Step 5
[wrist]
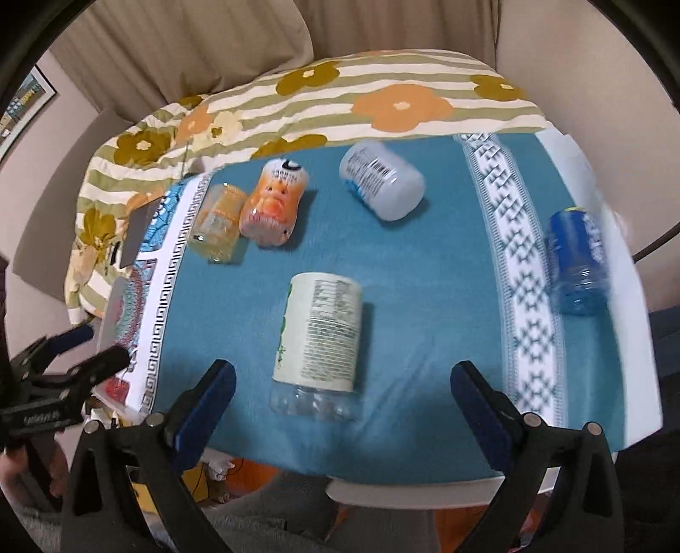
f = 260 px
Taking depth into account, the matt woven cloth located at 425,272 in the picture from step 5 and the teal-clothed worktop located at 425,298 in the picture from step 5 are 0.03 metres apart.
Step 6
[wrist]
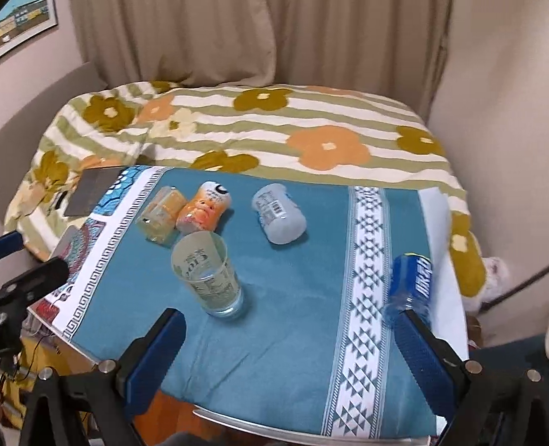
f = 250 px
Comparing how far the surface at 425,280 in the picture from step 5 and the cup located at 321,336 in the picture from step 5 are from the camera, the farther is the surface at 425,280 in the picture from step 5.
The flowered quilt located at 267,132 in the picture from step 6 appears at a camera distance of 0.93 metres.
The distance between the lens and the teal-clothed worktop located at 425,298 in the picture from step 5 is 0.23 metres.
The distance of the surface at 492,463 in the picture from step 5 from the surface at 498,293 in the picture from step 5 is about 0.19 metres.
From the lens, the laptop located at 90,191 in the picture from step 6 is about 0.78 metres away.
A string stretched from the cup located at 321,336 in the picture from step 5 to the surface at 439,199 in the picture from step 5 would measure 0.20 metres.
